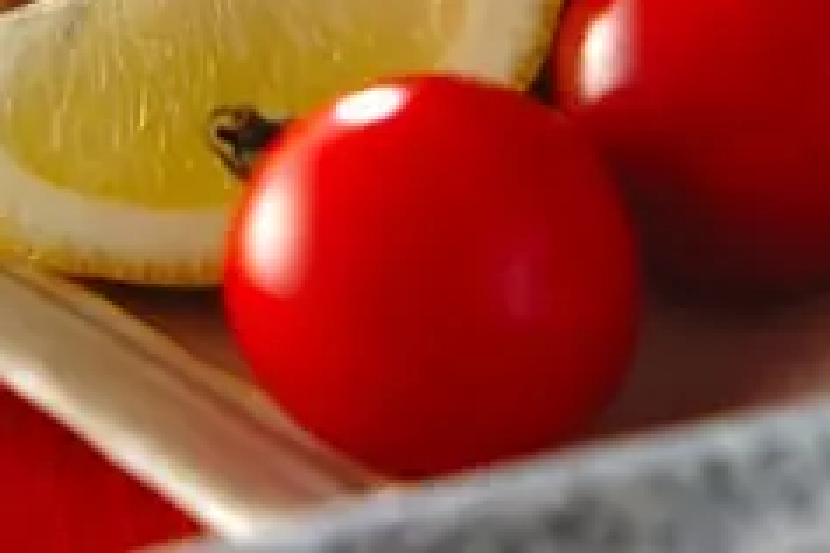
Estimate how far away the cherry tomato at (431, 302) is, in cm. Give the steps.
Edges: (222, 276), (640, 276)
Real size ≈ 3.0 cm
Size in the image = 640 − 222 = 418 px
Focal length ≈ 8210 px
Distance = focal length × real size / size in the image = 8210 × 3.0 / 418 = 58.9 cm
